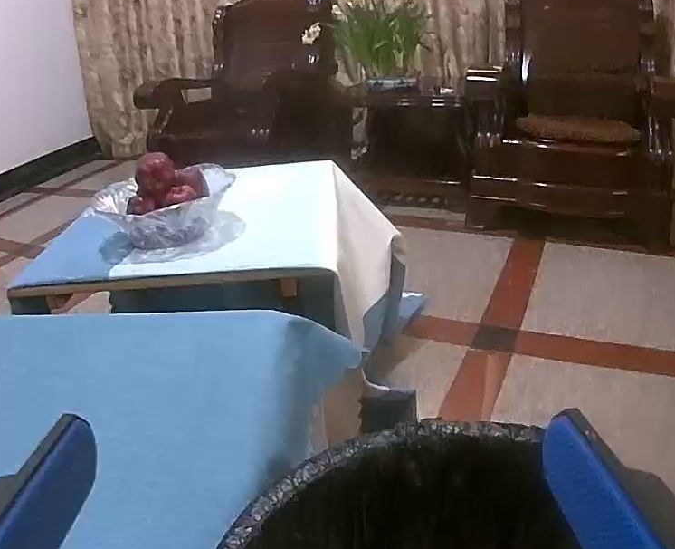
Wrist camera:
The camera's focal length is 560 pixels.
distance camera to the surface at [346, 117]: 255 centimeters
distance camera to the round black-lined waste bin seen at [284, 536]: 39 centimeters
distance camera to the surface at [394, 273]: 138 centimeters
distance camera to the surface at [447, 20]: 252 centimeters
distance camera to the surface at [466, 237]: 205 centimeters
